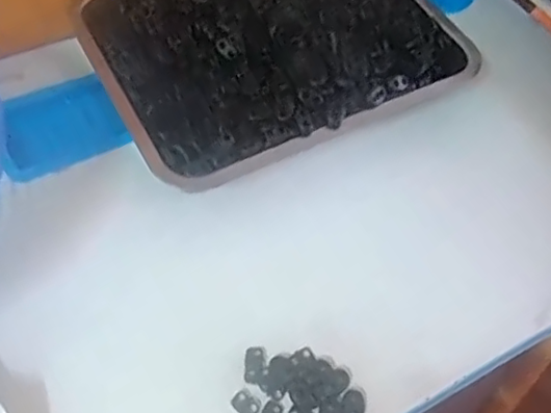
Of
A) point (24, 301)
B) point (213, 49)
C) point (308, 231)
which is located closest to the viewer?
point (24, 301)

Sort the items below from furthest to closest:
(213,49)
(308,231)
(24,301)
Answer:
1. (308,231)
2. (213,49)
3. (24,301)

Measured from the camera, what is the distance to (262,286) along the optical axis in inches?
23.33

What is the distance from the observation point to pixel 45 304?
489 mm

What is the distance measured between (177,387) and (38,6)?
0.353m

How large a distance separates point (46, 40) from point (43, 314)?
0.824 ft

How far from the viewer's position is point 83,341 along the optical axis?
0.499 meters

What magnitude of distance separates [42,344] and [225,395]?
0.513ft

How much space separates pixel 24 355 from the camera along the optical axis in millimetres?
466

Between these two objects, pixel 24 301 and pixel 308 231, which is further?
pixel 308 231

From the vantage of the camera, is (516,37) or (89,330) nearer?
(89,330)

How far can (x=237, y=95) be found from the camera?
516 millimetres

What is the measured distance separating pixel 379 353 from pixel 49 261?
31.3cm

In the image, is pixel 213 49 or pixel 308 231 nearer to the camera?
pixel 213 49

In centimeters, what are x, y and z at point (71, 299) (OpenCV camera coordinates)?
(-16.3, 7.4, 50.5)

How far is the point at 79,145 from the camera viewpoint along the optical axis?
1.768 ft

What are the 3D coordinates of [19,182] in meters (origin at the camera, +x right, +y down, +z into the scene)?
(-0.206, -0.019, 0.505)

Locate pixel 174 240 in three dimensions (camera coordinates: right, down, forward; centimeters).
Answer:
(-9.0, 3.1, 56.6)

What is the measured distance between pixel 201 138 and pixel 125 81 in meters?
0.085

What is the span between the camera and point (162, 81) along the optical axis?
20.68 inches

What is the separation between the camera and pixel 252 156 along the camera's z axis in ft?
1.612

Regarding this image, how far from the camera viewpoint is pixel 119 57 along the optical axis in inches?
21.02

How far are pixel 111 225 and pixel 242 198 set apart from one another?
123 millimetres
